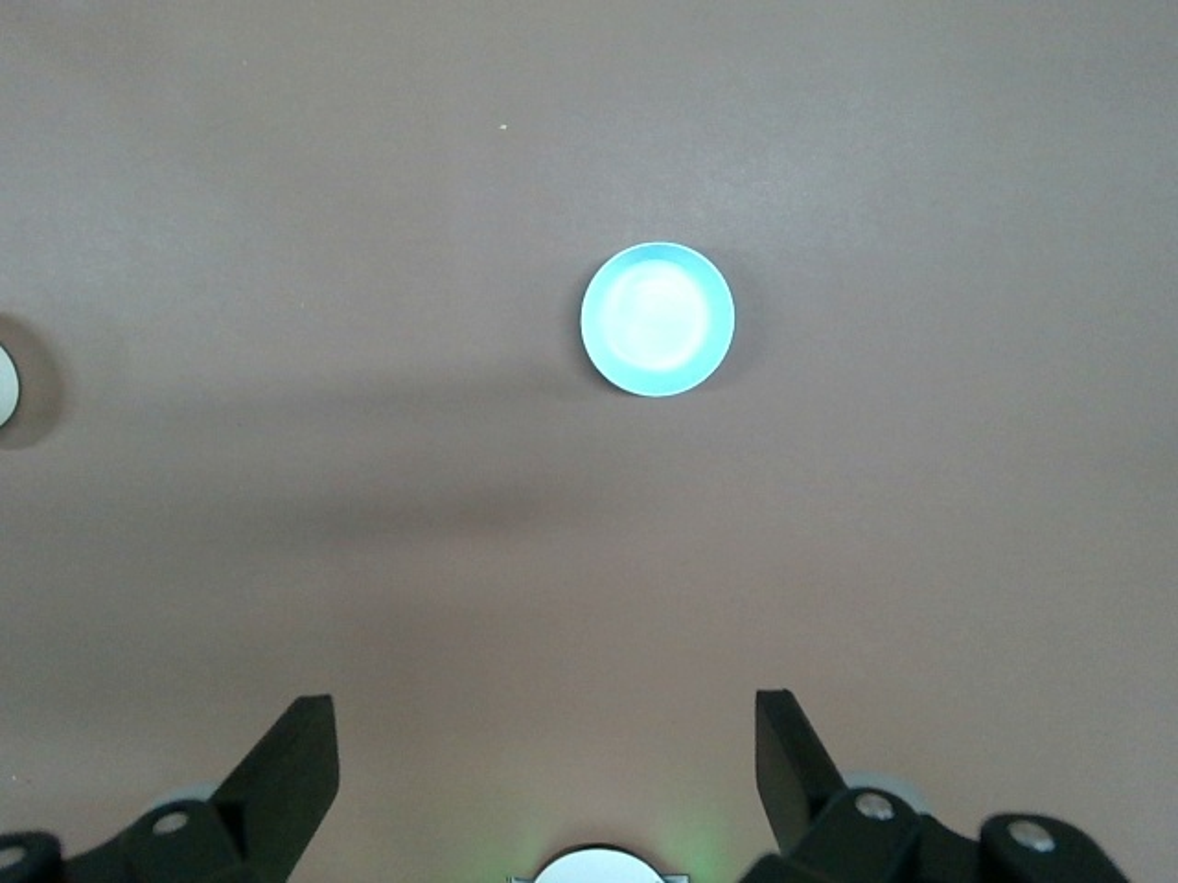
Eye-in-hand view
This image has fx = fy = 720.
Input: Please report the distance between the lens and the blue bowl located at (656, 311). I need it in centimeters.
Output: about 59.2 centimeters
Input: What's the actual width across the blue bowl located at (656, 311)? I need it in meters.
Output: about 0.122 meters
